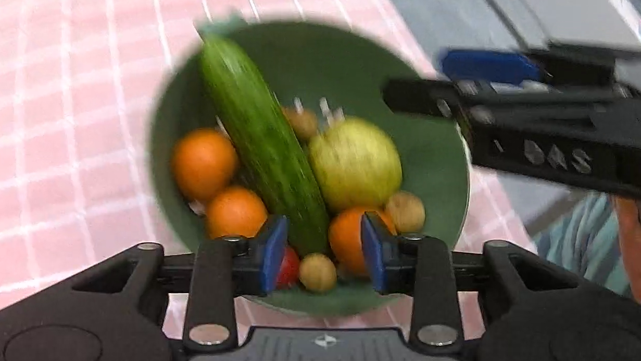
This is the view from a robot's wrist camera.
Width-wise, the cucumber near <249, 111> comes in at 3.5cm.
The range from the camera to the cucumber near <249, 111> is 21.7cm.
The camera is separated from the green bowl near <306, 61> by 28.6cm.
